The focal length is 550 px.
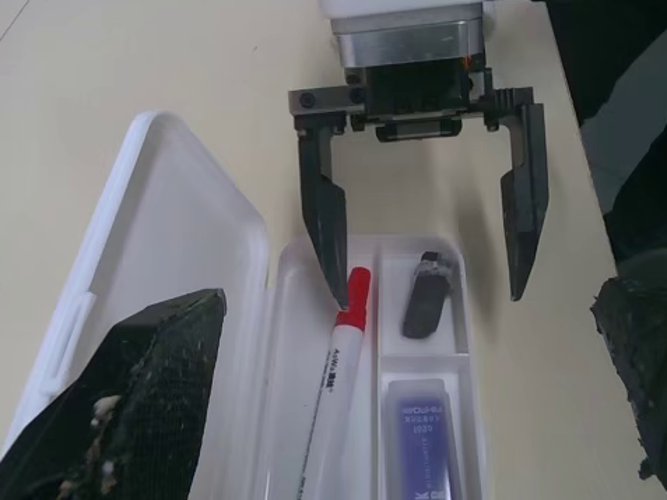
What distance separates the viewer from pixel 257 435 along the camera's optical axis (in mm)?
214

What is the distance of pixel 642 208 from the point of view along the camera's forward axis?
910 mm

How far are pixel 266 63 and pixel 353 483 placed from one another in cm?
26.0

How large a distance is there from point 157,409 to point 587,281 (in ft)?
0.734

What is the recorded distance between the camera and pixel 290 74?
1.126ft

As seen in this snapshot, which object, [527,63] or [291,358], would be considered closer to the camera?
[291,358]

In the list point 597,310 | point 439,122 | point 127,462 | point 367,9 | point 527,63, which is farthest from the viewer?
point 527,63

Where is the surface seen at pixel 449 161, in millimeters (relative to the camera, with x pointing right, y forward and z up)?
(62, 294, 47)

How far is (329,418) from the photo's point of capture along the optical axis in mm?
214

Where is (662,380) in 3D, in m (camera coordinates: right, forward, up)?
(0.048, 0.076, -0.019)

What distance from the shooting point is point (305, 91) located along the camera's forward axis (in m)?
0.202

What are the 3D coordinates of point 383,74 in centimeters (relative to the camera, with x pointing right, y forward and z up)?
(1.6, 18.0, 5.7)

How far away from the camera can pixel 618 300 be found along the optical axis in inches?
3.51

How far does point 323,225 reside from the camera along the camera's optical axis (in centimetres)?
21.9

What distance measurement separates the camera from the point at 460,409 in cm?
21.2

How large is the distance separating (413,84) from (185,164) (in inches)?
3.46

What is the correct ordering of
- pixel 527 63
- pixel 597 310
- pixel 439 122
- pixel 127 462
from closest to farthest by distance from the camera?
pixel 127 462
pixel 597 310
pixel 439 122
pixel 527 63

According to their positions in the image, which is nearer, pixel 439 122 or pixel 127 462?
pixel 127 462

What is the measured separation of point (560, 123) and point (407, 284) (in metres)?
0.144

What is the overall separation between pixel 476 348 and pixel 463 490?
5.9 centimetres

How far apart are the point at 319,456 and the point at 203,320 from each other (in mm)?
132

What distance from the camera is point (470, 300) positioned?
24.4 cm
